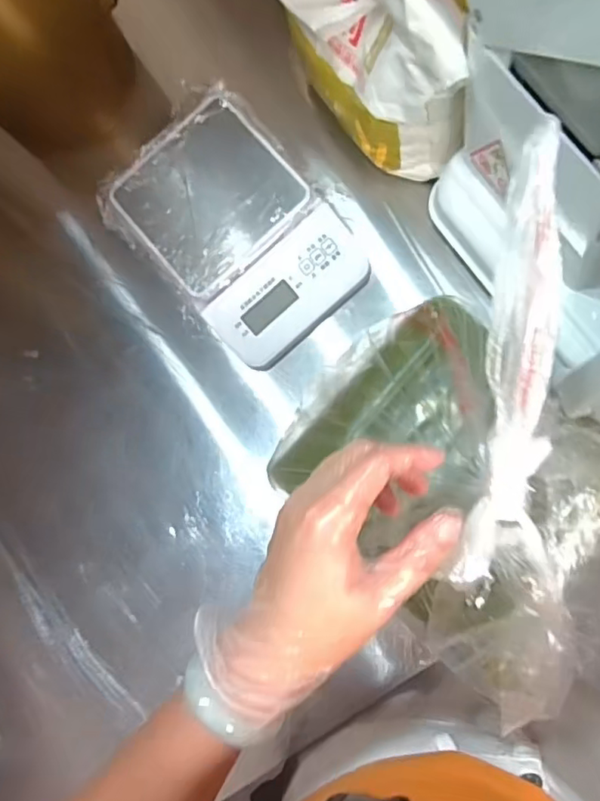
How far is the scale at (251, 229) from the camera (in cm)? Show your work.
Opposite edges: (153, 138), (321, 323)
True size ≈ 23.5 cm
Size in pixels = √((321 − 153)² + (323 − 138)²) = 250 px
Focal length ≈ 570 px
Depth = focal length × true size ÷ size in pixels = 570 × 23.5 ÷ 250 = 53.6 cm
